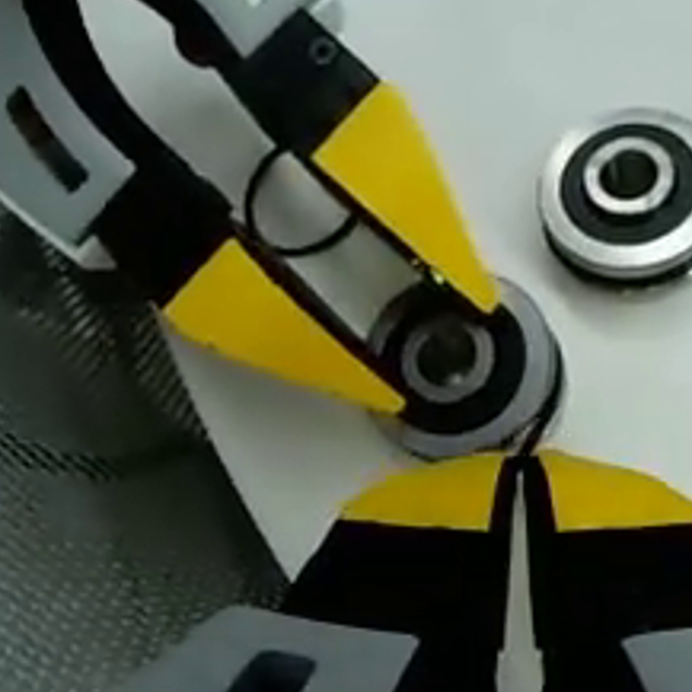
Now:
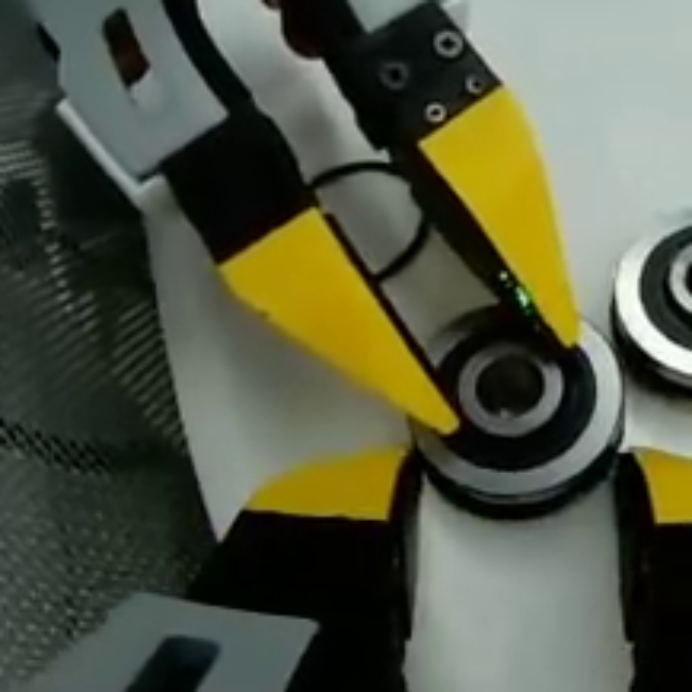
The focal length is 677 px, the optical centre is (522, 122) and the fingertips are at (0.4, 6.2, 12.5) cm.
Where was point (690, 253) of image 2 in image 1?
[601, 156]
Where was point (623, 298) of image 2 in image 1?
[547, 209]
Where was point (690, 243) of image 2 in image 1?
[600, 147]
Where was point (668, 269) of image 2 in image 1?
[582, 175]
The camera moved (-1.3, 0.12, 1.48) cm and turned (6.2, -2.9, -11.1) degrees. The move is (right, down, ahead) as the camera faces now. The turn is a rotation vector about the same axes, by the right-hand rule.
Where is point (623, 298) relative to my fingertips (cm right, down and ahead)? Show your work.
Same point in image 1: (547, 209)
Lens distortion: small
With the camera's turn undone = (547, 209) rotated by (-6.2, 2.9, 11.1) degrees = (557, 291)
Shift in x = 557 - 623 = -66 px
Pixels from centre = 557 - 522 = 35 px
Depth = (focal length × move right - pixels from centre × move ahead) / shift = (677 × (-1.3) - 35 × 1.48) / (-66) = (-880.1 - 51.8) / (-66) = -931.9 / (-66) = 14.1 cm
Right of the camera ≈ 2.2 cm
Down from the camera ≈ 3.8 cm
Offset = (right, down, depth) - fingertips = (2.2, 3.8, 14.1) - (0.4, 6.2, 12.5) = (1.8, -2.4, 1.6) cm
Would closing now pinch that exact spot? no
